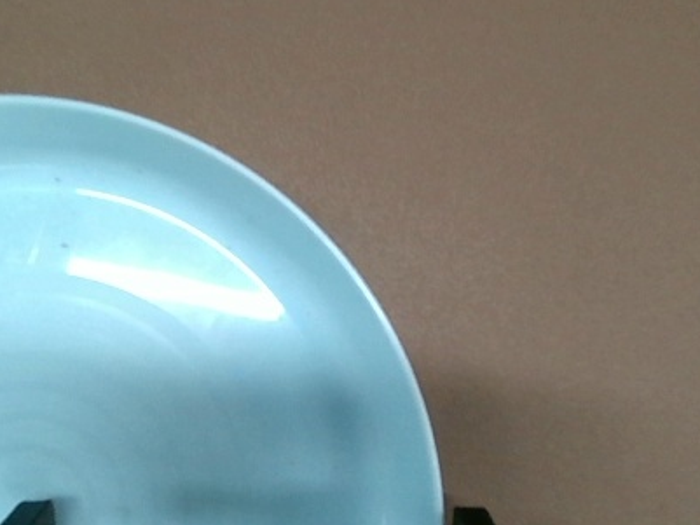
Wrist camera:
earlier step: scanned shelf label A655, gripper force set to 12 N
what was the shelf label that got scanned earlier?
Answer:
shelf label A655
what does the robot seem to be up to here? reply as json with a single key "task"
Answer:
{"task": "picking up or putting down a plate"}
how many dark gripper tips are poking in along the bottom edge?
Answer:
two tips
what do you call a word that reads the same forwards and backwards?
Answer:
it's called a palindrome.
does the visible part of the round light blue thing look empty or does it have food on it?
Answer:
the part in view looks empty.
How far up or down in the gripper frame must the TCP shift to be aligned with the plate at [93, 363]? [mm]
Answer:
Should be 40 mm up.
